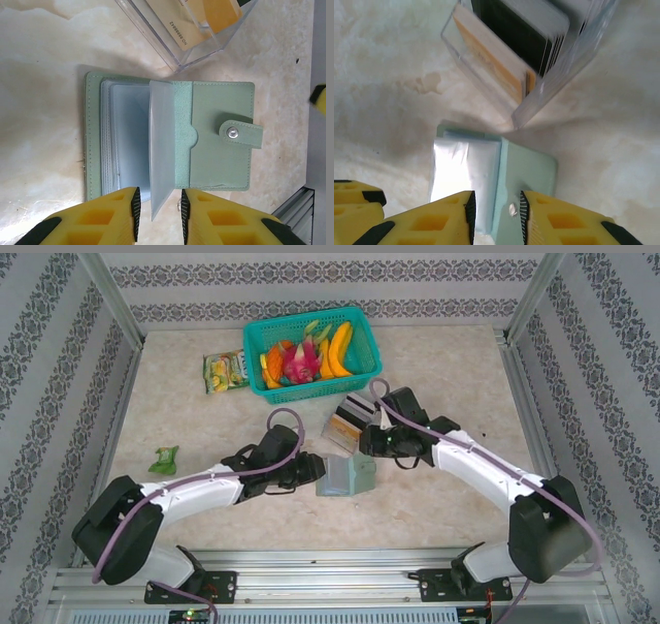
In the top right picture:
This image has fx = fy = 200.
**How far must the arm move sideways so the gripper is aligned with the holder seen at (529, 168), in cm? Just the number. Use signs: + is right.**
3.1

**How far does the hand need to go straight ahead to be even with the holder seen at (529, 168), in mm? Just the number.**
87

